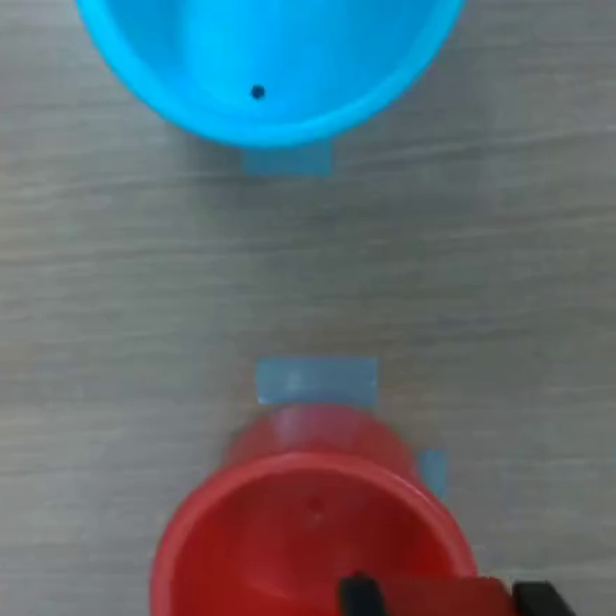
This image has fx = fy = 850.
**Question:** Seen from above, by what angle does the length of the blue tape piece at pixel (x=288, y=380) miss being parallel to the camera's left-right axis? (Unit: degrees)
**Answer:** 0°

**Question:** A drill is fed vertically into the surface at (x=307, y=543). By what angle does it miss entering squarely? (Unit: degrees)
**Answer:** 8°

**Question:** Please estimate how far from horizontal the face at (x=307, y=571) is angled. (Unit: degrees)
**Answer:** 29°

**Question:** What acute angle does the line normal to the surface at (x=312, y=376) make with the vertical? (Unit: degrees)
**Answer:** 0°

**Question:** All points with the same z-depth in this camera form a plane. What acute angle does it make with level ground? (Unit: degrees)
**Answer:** 11°

